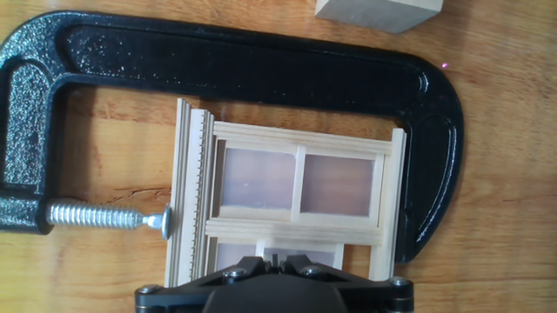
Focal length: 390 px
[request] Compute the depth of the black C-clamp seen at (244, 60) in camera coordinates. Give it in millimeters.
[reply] 251 millimeters
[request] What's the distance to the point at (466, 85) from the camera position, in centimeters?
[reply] 28.3 centimeters
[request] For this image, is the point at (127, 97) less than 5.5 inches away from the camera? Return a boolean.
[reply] false
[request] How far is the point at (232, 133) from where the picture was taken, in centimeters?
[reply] 25.4 centimeters
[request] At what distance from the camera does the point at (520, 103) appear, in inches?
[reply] 11.4 inches
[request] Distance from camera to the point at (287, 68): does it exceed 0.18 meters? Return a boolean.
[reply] true
